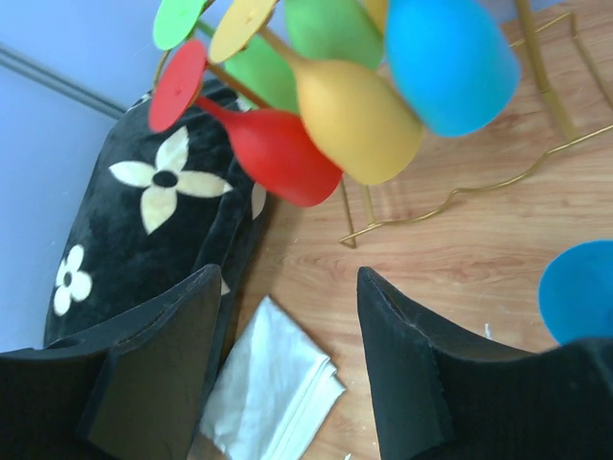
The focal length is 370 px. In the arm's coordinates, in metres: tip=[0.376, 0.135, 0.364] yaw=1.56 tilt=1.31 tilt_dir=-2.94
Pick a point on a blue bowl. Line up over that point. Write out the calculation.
Blue bowl: pixel (576, 289)
Where the gripper would land: (493, 336)
Gap right in the image ~ 0.088 m
Gap up in the image ~ 0.022 m
Image right, in the arm's axes = (cos(yaw), sin(yaw)) = (cos(1.56), sin(1.56)) = (0.011, 1.000)
Image up, in the arm's axes = (-sin(yaw), cos(yaw)) = (-1.000, 0.011)
Move = gap right * image right + gap up * image up = 0.088 * (0.011, 1.000) + 0.022 * (-1.000, 0.011) = (-0.021, 0.088) m
New position = tip + move = (0.376, 0.135) + (-0.021, 0.088) = (0.355, 0.223) m
Distance to move = sqrt((-0.021)**2 + 0.088**2) = 0.090 m
Already lined up (within 0.02 m)? 0.090 >= 0.02, so no
